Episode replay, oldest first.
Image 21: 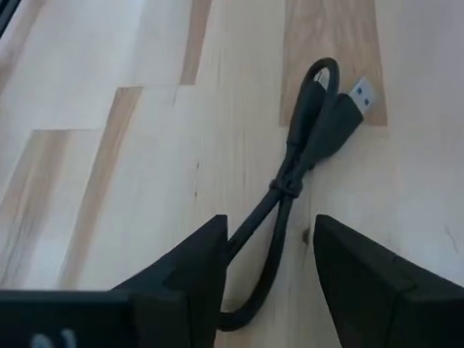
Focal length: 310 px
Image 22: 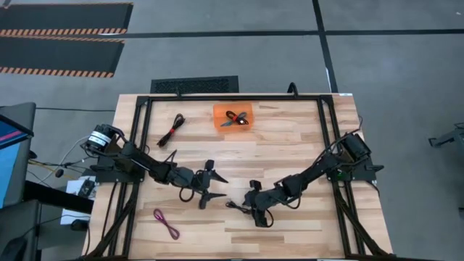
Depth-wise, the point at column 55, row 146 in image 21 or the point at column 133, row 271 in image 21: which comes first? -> The point at column 133, row 271 in image 21.
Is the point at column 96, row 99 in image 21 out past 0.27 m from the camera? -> No.
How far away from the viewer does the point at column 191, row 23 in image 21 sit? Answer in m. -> 0.178 m.
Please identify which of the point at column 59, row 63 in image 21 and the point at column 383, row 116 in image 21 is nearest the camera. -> The point at column 383, row 116 in image 21.
